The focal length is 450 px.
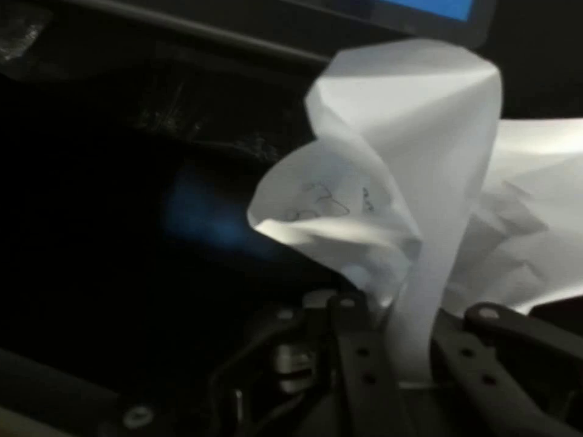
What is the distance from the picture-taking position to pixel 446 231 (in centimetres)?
12.4

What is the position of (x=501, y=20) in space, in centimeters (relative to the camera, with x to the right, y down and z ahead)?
(6.4, -6.0, 13.9)

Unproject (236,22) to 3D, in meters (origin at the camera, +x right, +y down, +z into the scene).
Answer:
(-0.017, -0.060, 0.136)

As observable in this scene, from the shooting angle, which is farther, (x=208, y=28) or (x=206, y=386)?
(x=208, y=28)

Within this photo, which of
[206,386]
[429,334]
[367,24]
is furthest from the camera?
[367,24]

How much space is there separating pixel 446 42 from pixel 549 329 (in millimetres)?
84

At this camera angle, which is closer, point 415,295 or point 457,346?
point 457,346

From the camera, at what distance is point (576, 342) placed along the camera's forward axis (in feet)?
0.364

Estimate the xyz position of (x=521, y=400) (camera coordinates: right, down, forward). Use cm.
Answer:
(4.2, 3.3, 8.3)

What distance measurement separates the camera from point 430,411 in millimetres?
89

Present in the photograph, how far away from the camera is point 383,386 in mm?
87

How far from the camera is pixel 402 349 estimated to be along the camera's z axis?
121 mm

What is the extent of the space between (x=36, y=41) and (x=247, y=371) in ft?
1.136

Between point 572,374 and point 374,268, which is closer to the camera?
point 572,374

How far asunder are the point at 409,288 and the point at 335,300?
0.021m

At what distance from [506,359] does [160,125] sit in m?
0.492

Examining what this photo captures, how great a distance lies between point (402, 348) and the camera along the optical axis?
4.76 inches

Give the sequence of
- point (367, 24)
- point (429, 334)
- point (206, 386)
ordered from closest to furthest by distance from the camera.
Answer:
point (206, 386), point (429, 334), point (367, 24)

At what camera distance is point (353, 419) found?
0.248ft

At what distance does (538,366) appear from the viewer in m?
0.114

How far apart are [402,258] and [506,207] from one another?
0.167 ft

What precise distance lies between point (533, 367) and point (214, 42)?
0.130 meters

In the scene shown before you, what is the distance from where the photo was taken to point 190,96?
1.753 ft
